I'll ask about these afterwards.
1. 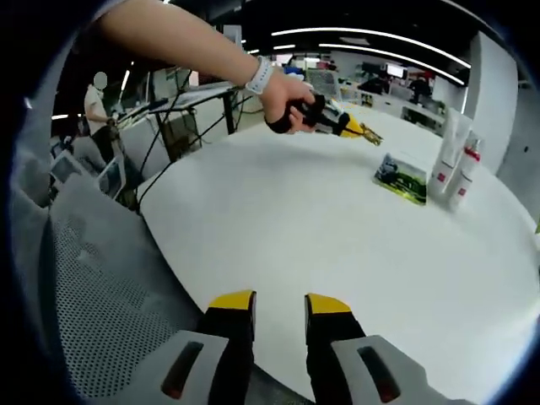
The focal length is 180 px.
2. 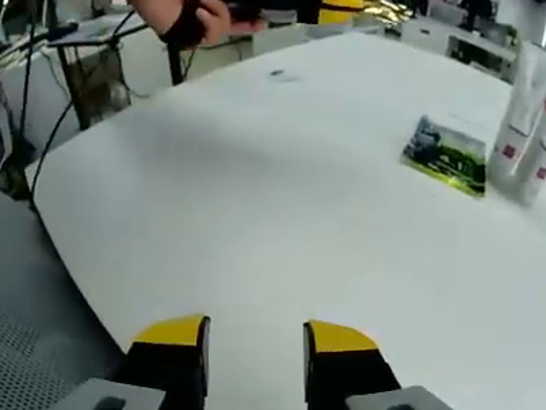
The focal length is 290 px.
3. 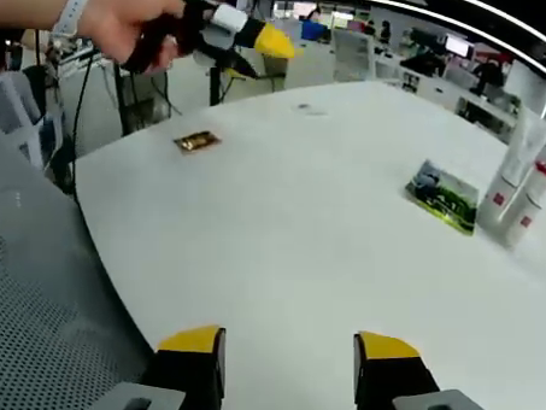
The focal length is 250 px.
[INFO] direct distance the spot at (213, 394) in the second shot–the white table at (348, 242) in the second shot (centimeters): 16
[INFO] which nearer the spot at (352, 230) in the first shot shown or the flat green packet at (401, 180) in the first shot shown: spot at (352, 230) in the first shot shown
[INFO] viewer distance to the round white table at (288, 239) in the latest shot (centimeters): 24
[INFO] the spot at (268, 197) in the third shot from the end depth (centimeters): 27
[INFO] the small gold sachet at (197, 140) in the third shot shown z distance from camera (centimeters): 38
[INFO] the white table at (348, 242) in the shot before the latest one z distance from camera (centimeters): 23
